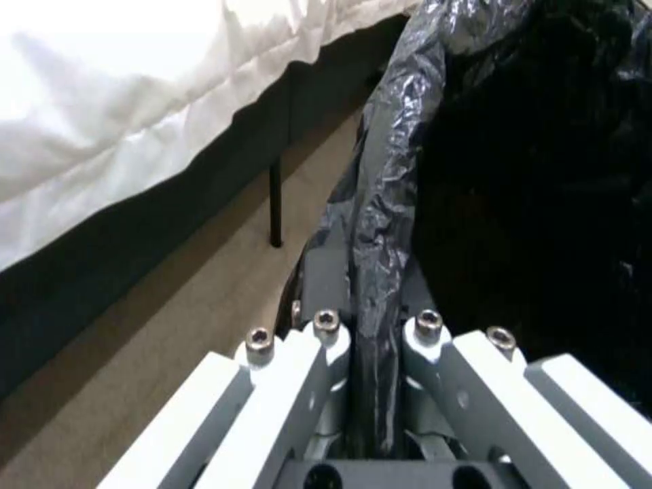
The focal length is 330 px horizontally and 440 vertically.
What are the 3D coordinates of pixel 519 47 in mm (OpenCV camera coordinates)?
(92, -69, 155)

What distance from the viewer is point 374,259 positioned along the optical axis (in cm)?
9.8

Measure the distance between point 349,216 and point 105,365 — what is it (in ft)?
1.898

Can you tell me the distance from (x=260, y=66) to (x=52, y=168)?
0.232 meters

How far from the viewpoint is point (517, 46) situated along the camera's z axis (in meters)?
0.153

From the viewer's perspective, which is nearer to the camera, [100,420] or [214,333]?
[100,420]

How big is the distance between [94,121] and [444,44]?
0.234 meters

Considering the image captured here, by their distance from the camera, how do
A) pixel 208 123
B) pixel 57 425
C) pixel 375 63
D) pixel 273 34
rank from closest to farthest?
pixel 208 123, pixel 273 34, pixel 57 425, pixel 375 63

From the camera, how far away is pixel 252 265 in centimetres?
71.9

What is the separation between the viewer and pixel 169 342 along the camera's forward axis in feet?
1.902

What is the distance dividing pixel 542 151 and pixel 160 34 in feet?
0.895

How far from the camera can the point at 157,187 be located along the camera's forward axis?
1.224 feet

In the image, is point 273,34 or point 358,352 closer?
point 358,352

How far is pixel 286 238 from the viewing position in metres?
0.785

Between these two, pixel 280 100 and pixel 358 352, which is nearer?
pixel 358 352

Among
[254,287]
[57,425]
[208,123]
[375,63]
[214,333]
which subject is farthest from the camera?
[375,63]

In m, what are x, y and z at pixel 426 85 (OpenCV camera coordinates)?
(0.036, -0.042, 0.117)

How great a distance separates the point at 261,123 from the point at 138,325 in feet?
1.147

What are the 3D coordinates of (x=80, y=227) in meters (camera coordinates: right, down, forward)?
(-0.225, -0.010, 0.305)

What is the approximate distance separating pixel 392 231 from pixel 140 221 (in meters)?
0.349

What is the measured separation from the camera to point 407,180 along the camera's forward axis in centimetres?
10.7

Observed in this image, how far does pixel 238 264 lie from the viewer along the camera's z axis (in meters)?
0.714

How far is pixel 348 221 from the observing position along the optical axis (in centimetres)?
11.9
